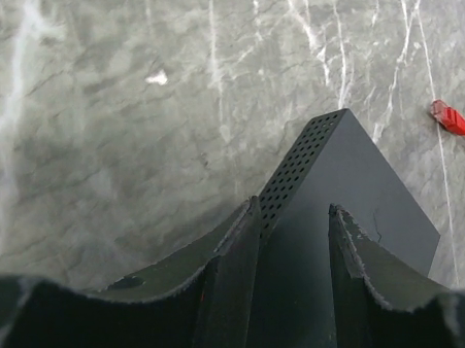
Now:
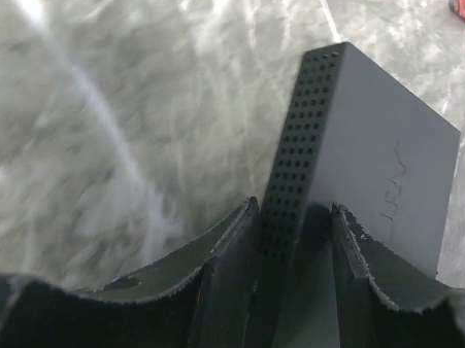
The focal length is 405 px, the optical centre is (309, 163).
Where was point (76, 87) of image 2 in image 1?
out of view
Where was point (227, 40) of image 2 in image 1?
out of view
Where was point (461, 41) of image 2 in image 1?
out of view
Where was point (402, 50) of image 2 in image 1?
out of view
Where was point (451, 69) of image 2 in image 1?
out of view
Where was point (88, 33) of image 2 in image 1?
out of view
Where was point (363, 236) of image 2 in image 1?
on the gripper
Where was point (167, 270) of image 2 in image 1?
on the gripper
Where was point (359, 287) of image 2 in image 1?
on the gripper
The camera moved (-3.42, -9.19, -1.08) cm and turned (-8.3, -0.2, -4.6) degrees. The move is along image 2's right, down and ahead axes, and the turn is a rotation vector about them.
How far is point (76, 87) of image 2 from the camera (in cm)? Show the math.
Same point in image 1: out of view, so can't triangulate
Estimated depth ≈ 11.5 cm
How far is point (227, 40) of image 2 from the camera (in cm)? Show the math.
Same point in image 1: out of view, so can't triangulate
Estimated depth ≈ 14.8 cm
